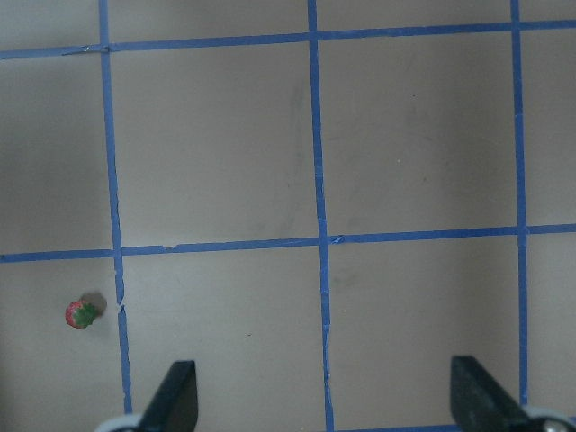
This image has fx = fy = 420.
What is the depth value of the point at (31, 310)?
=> 494mm
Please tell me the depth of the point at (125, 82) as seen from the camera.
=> 481mm
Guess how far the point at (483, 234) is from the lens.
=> 490mm
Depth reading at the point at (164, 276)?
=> 493mm
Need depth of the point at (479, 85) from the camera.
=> 480mm
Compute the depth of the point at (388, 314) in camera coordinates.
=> 496mm
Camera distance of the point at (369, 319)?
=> 497mm
